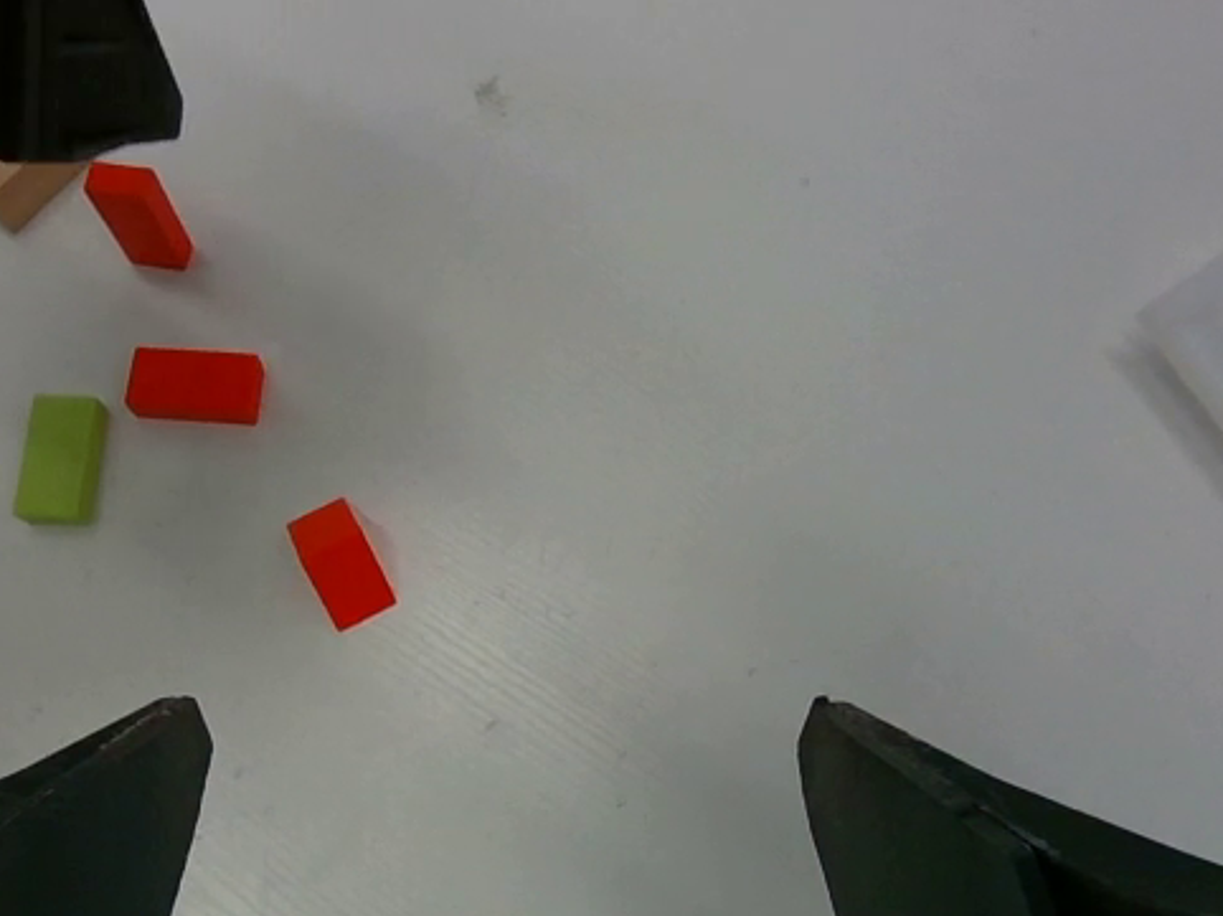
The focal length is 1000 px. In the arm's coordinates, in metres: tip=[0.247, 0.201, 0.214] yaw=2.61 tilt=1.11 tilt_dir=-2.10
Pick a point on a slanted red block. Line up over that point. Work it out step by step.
Slanted red block: pixel (176, 384)
Spot straight below the gripper: (511, 795)
Error right in the image ≈ -0.129 m
Error up in the image ≈ 0.156 m
Image right, in the arm's axes = (cos(yaw), sin(yaw)) = (cos(2.61), sin(2.61)) = (-0.862, 0.507)
Image up, in the arm's axes = (-sin(yaw), cos(yaw)) = (-0.507, -0.862)
Move = error right × image right + error up × image up = -0.129 × (-0.862, 0.507) + 0.156 × (-0.507, -0.862) = (0.032, -0.200) m
Target = tip + move = (0.247, 0.201) + (0.032, -0.200) = (0.279, 0.001) m
Distance to move = √(0.032² + (-0.200)²) = 0.203 m
Lined up before the move (within 0.02 m)? 0.203 ≥ 0.02, so no
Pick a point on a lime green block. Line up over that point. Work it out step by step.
Lime green block: pixel (62, 460)
Spot straight below the gripper: (511, 795)
Error right in the image ≈ -0.171 m
Error up in the image ≈ 0.126 m
Image right, in the arm's axes = (cos(yaw), sin(yaw)) = (cos(2.61), sin(2.61)) = (-0.862, 0.507)
Image up, in the arm's axes = (-sin(yaw), cos(yaw)) = (-0.507, -0.862)
Move = error right × image right + error up × image up = -0.171 × (-0.862, 0.507) + 0.126 × (-0.507, -0.862) = (0.084, -0.195) m
Target = tip + move = (0.247, 0.201) + (0.084, -0.195) = (0.331, 0.006) m
Distance to move = √(0.084² + (-0.195)²) = 0.212 m
Lined up before the move (within 0.02 m)? 0.212 ≥ 0.02, so no
